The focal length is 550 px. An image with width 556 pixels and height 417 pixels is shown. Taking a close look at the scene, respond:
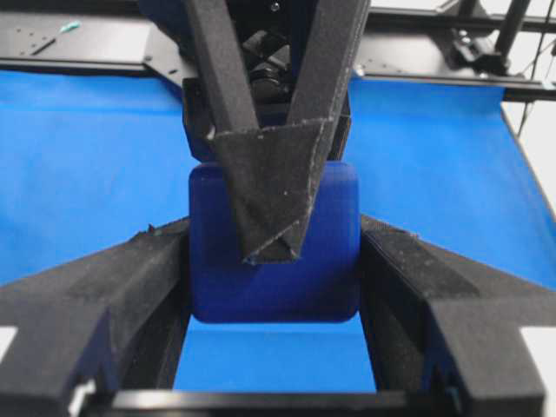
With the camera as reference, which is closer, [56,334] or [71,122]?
[56,334]

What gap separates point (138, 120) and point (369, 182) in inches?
10.06

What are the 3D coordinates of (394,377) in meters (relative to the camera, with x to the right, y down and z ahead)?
(0.029, 0.039, 0.125)

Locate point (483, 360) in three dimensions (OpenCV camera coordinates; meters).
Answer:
(0.031, 0.022, 0.079)

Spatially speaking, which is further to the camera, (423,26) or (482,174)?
(423,26)

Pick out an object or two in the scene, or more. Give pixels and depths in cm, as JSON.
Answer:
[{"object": "block", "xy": [273, 291], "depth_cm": 12.6}]

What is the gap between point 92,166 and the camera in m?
0.547

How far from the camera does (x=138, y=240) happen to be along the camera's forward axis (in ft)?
0.433

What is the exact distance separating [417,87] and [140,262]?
0.581 m

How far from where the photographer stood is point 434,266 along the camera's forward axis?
111 millimetres

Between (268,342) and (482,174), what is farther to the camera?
(482,174)

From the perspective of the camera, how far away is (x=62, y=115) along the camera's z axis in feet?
1.956

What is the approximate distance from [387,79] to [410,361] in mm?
566

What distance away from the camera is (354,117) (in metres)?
0.632

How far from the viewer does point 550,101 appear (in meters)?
0.682

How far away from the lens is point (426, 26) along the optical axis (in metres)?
0.788

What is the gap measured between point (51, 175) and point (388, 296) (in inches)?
18.87

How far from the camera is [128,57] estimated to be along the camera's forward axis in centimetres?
68.4
